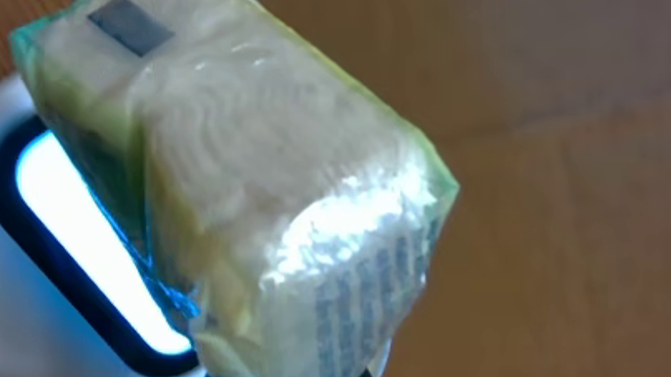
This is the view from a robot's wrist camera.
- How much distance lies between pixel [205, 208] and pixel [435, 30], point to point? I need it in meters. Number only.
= 0.167
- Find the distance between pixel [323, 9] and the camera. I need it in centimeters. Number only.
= 22.5
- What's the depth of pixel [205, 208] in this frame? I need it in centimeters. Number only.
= 6.5
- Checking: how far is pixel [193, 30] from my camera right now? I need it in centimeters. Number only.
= 7.9
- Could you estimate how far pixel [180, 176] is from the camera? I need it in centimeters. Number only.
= 6.7
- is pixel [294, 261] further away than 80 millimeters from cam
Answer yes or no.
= No
